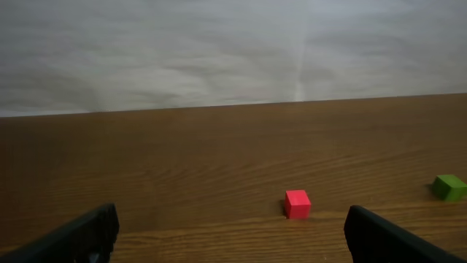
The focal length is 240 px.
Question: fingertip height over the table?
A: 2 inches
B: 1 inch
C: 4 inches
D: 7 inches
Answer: D

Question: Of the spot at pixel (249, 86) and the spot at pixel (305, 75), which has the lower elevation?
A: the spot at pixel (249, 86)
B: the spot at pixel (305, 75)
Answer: A

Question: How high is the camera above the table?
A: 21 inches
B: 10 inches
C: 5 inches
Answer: B

